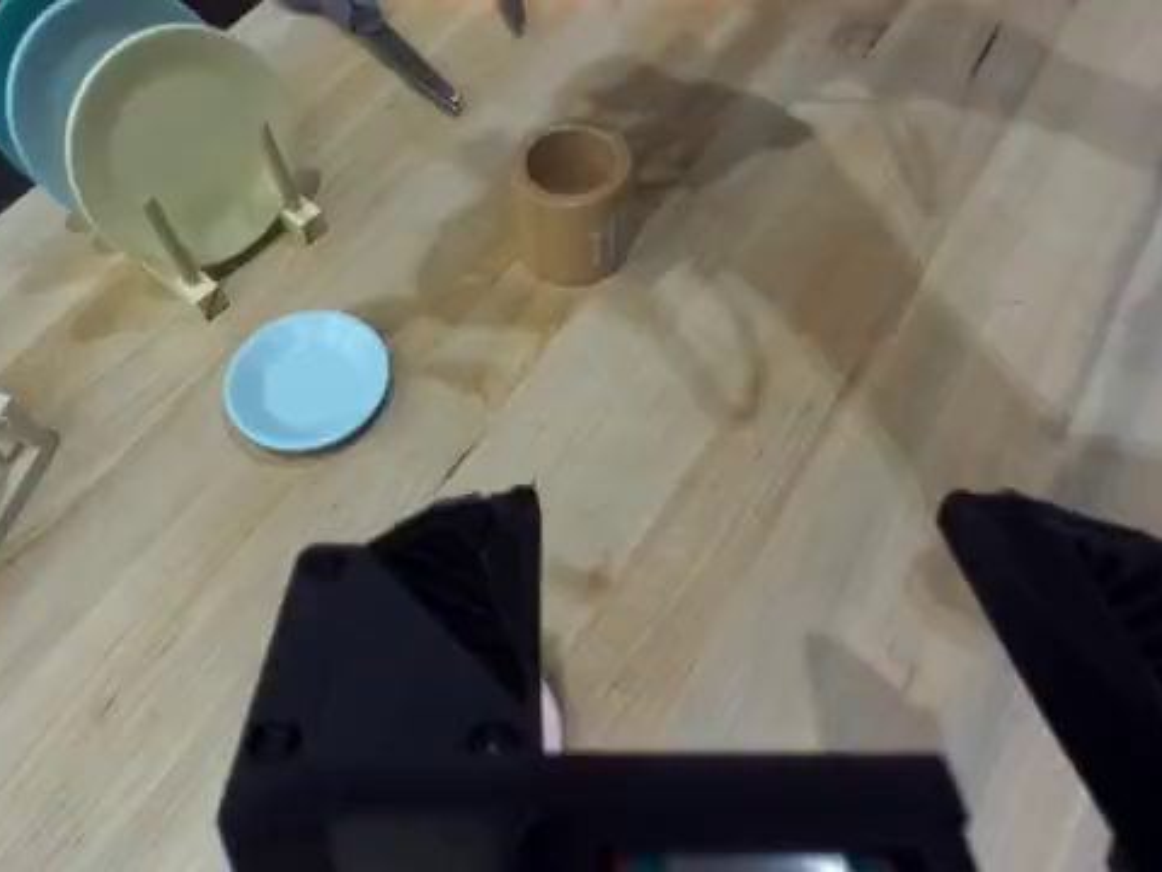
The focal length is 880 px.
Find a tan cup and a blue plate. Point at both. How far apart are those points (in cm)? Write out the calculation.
Tan cup: at (574, 158), depth ≈ 43.7 cm
Blue plate: at (311, 364), depth ≈ 43.5 cm
Gap in the image plane ≈ 16.6 cm
Depth gap = 43.7 - 43.5 = 0.2 cm
Distance = √(gap in the image plane² + depth gap²) = √(16.6² + 0.2²) = 16.6 cm
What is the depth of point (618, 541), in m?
0.387
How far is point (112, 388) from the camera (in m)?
0.438
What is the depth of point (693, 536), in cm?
38.6
